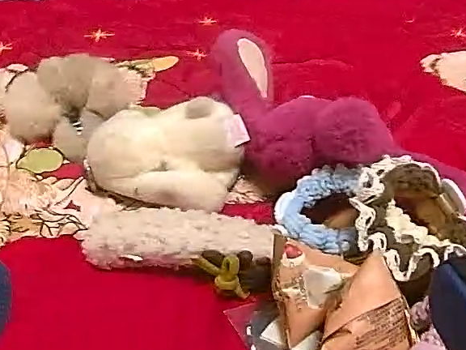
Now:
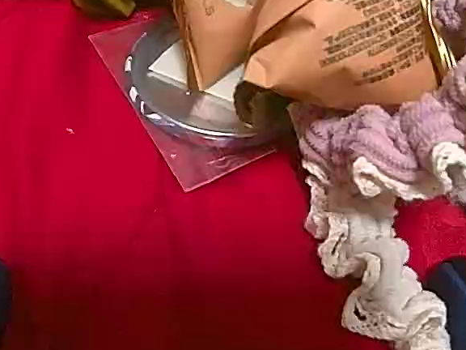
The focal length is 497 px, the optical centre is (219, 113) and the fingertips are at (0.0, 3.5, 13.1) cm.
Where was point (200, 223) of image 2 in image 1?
out of view
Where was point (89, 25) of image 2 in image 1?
[223, 303]
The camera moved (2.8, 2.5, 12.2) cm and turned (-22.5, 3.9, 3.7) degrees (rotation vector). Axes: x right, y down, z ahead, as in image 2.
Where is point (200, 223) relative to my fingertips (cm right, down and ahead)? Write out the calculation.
Match in image 1: out of view, so can't triangulate
Depth by eye ≈ 11.2 cm
Right of the camera = (x − centre x) × depth ÷ focal length = (200 − 219) × 11.2 ÷ 497 = -0.4 cm
Down from the camera = (y − centre y) × depth ÷ focal length = (223 − 113) × 11.2 ÷ 497 = 2.5 cm
Offset = (right, down, depth) − fingertips = (-0.4, 2.5, 11.2) − (0.0, 3.5, 13.1) = (-0.4, -1.0, -1.9) cm
Between the fingers? maybe
